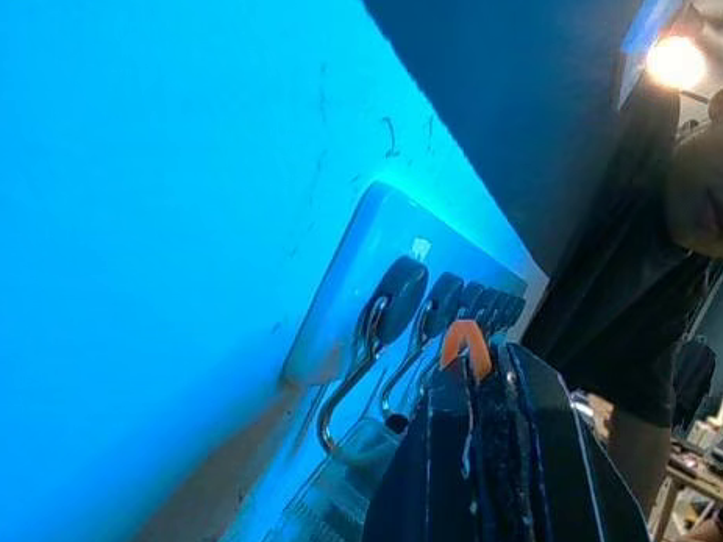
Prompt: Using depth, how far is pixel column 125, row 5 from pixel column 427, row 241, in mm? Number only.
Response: 79

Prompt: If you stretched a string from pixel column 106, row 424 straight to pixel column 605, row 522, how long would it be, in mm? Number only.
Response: 56

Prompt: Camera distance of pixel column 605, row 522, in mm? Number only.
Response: 66

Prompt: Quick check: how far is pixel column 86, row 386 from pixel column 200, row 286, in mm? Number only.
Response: 16

